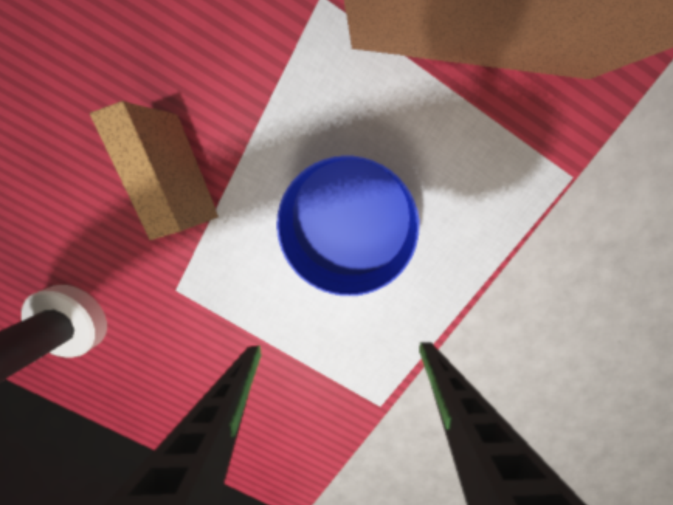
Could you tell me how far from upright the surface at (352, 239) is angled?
About 90 degrees.

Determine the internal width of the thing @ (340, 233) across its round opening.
About 12.6 centimeters.

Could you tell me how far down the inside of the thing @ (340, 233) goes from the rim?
About 5.3 centimeters.

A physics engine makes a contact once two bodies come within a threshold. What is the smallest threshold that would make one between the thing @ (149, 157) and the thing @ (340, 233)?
About 8.0 centimeters.

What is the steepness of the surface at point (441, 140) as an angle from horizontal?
About 0 degrees.

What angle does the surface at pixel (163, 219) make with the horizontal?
About 1 degree.

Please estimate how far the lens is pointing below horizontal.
About 73 degrees.

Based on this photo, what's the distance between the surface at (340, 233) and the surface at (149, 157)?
About 18.4 centimeters.

